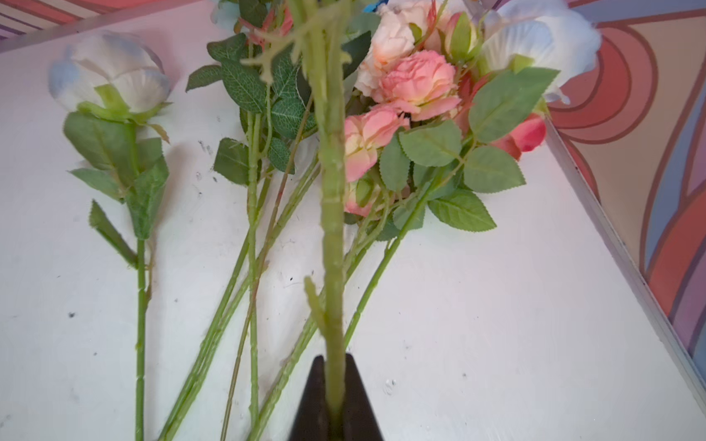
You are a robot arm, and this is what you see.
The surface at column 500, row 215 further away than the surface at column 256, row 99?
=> yes
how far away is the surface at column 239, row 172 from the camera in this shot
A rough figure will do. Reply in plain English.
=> The z-distance from the camera to the surface at column 239, row 172 is 20 cm.
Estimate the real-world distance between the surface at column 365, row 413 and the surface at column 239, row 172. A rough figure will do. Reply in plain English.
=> Straight-line distance, the surface at column 365, row 413 to the surface at column 239, row 172: 18 cm.
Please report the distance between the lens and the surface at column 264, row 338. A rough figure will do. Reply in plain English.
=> The surface at column 264, row 338 has a depth from the camera of 21 cm.
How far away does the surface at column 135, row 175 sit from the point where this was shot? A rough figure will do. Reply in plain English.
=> The z-distance from the camera to the surface at column 135, row 175 is 20 cm.
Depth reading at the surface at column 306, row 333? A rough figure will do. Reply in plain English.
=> Relative to the camera, the surface at column 306, row 333 sits at a depth of 21 cm.
